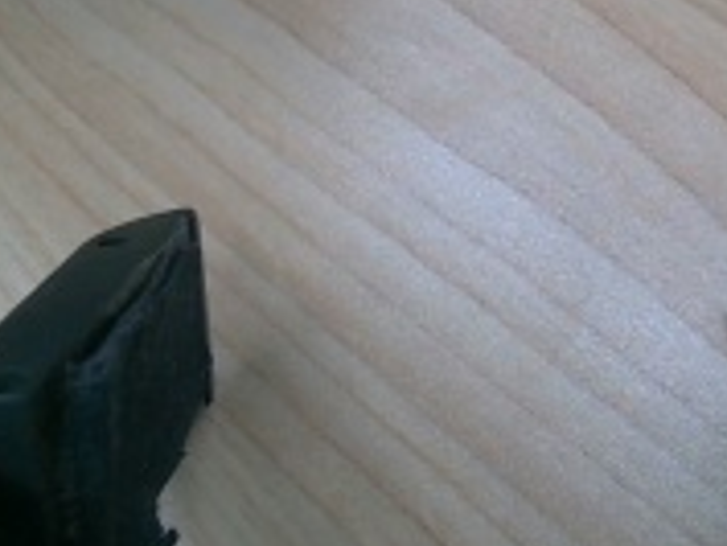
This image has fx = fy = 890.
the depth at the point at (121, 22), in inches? Approximately 5.2 in.
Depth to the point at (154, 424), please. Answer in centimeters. Its depth is about 7.8 cm.
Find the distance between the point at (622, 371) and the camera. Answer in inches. Estimated at 4.1 in.
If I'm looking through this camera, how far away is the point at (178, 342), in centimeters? Close to 8.5 cm.
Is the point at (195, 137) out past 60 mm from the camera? yes
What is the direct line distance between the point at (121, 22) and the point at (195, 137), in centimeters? They're about 2.4 cm apart.
